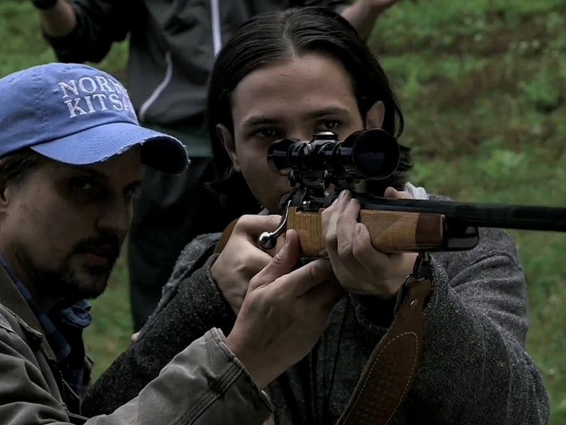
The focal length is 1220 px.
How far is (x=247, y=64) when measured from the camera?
3.68m

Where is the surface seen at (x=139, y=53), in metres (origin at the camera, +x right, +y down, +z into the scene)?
(-0.70, -0.77, 5.91)

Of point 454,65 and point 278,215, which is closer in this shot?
point 278,215

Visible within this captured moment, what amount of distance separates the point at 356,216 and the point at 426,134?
340 inches

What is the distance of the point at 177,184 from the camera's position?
5644 mm

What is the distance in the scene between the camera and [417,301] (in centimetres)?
275

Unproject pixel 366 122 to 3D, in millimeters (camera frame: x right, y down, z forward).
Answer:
(254, -273, 3693)

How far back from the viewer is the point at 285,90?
140 inches

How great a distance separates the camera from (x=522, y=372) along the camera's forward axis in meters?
3.11

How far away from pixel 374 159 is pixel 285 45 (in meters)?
0.96

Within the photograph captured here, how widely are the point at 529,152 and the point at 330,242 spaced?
787 centimetres

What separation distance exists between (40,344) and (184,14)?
2773mm

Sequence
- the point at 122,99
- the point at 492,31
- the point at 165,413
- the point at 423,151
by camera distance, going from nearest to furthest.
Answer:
the point at 165,413, the point at 122,99, the point at 423,151, the point at 492,31

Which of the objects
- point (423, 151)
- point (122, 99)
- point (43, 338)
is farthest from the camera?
point (423, 151)

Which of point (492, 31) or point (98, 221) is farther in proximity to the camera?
point (492, 31)

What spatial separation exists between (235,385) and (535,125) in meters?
8.48

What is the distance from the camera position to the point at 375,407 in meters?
2.97

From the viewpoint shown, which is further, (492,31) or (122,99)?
(492,31)

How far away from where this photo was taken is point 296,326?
110 inches

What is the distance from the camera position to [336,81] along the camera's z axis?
359cm

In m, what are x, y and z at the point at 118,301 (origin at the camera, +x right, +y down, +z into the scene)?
(-1.31, 0.71, 9.76)

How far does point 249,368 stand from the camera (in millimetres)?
2768

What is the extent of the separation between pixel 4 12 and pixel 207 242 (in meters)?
13.9
